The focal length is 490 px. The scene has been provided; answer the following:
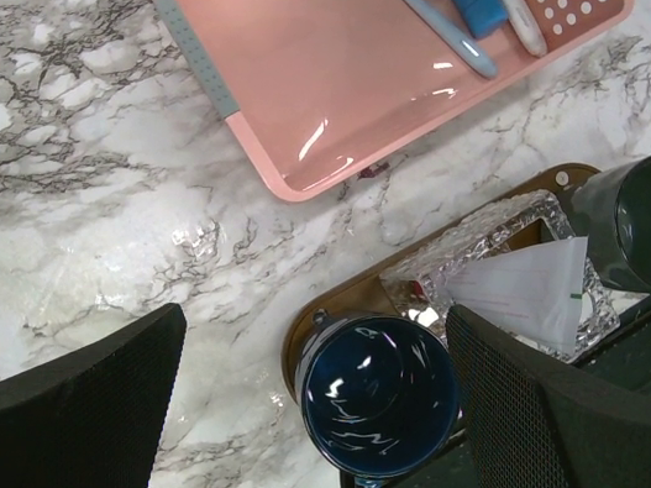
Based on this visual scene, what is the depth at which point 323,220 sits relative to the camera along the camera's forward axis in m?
0.374

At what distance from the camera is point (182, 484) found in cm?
34.5

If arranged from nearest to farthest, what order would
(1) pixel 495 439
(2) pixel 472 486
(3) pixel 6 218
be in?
(1) pixel 495 439, (3) pixel 6 218, (2) pixel 472 486

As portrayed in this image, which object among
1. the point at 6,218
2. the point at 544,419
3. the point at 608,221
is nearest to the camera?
the point at 544,419

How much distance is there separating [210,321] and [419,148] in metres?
0.211

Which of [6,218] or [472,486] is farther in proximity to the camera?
[472,486]

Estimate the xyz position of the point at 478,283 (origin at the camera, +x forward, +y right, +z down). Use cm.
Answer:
(25.8, 8.2, 2.1)

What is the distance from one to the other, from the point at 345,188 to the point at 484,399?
0.278 metres

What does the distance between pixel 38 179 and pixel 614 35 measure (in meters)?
0.491

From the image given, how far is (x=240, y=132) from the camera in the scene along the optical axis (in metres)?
0.284

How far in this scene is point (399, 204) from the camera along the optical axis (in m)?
0.385

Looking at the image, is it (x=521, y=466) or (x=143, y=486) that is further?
(x=143, y=486)

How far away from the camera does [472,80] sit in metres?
0.399

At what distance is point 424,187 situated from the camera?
1.278 feet

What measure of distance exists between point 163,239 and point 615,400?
32.3 cm

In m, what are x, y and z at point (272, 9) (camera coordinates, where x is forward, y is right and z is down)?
(0.375, -0.041, -0.180)

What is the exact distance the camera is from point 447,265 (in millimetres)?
276

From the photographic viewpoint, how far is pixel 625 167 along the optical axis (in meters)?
0.303

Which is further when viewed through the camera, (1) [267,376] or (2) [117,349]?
(1) [267,376]

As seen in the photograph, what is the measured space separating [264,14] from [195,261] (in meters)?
0.195

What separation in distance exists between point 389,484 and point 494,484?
29.9cm

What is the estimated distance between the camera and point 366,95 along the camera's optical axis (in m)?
0.383

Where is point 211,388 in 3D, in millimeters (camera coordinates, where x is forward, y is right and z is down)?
(352, -83, 105)
